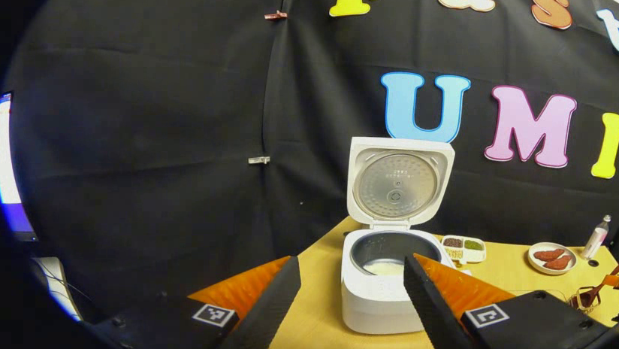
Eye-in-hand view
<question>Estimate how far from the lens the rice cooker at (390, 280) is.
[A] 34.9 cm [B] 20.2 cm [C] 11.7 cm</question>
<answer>[A]</answer>
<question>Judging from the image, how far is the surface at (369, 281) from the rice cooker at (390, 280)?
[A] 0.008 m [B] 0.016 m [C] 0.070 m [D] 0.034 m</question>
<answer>[D]</answer>
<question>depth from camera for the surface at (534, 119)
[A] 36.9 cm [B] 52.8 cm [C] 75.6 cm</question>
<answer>[B]</answer>
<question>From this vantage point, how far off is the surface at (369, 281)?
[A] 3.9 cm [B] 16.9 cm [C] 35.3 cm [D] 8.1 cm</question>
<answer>[C]</answer>
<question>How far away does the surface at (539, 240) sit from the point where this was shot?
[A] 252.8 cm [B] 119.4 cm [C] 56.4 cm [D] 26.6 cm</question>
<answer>[C]</answer>
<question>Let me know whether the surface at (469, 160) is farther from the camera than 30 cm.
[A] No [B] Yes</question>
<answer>[B]</answer>
